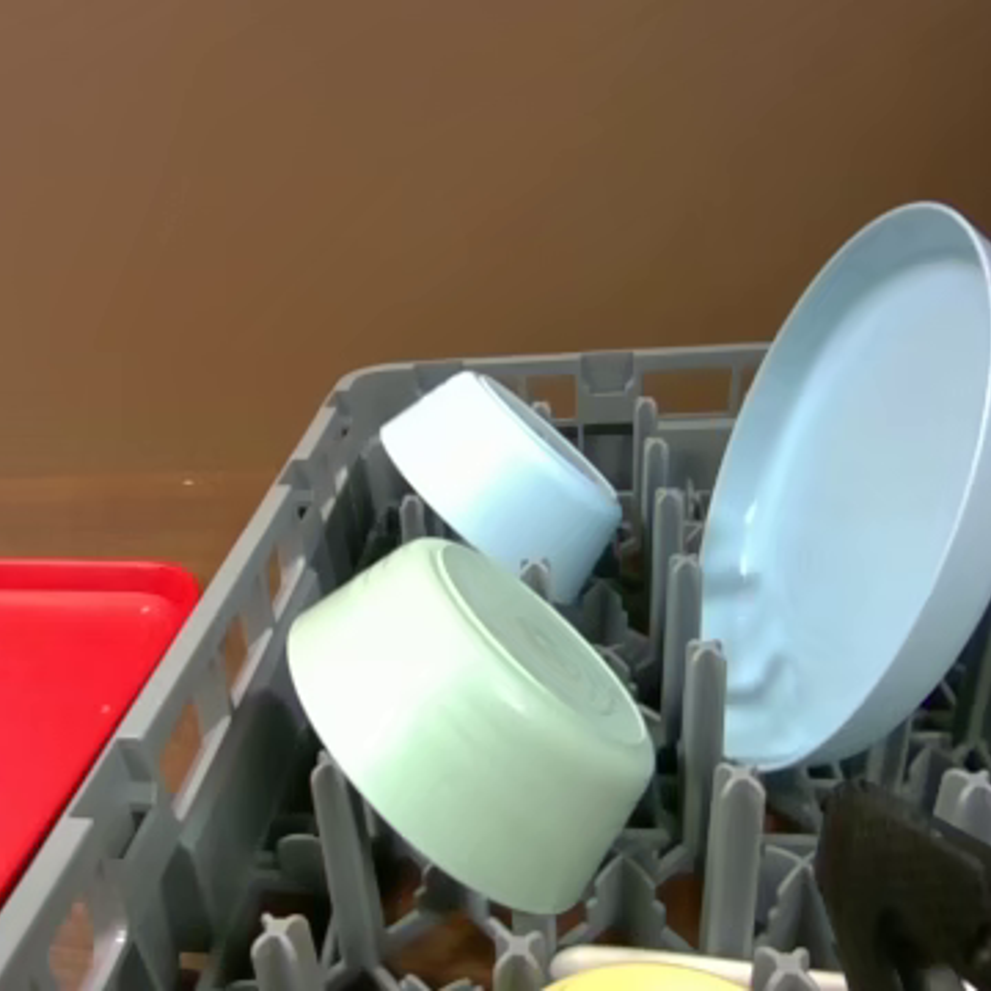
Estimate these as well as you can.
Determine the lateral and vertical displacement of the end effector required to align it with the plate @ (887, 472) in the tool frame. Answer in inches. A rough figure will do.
right 7 / down 2
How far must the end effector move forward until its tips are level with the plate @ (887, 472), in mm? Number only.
207
